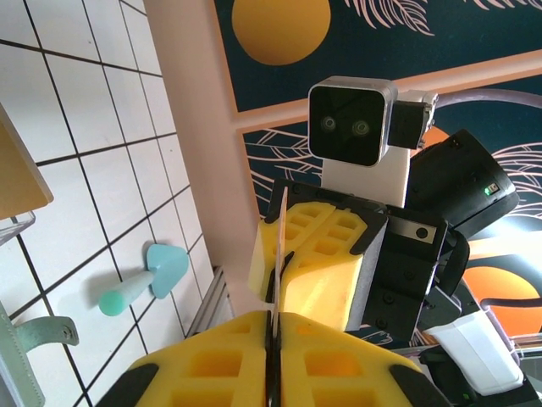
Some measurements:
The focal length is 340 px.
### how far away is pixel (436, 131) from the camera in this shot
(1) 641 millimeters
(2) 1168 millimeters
(1) 641 millimeters

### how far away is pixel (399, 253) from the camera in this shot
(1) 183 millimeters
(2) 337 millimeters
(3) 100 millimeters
(1) 183 millimeters

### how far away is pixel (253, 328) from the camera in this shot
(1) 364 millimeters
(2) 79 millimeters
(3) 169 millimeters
(2) 79 millimeters

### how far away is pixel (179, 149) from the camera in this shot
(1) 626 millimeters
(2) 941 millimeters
(1) 626 millimeters

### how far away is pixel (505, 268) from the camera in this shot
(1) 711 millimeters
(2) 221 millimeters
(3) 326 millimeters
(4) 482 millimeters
(1) 711 millimeters

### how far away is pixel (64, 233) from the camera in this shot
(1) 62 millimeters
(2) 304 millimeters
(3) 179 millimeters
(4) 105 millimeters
(2) 304 millimeters

